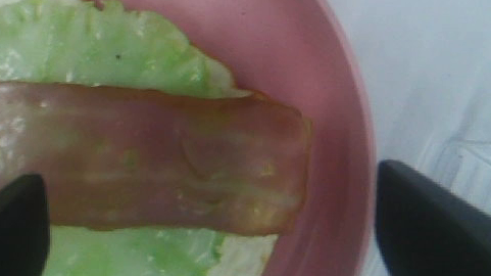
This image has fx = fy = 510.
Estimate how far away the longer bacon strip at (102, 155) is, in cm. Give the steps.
Real size ≈ 4.3 cm
Edge pixels: (97, 228), (107, 86)
Apparent size = √((107 − 97)² + (228 − 86)²) = 142 px
Distance from the camera = focal length × real size ÷ apparent size = 510 × 4.3 ÷ 142 = 15.4 cm
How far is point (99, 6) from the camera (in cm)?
17.4
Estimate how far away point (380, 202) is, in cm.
11.8
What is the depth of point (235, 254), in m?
0.183
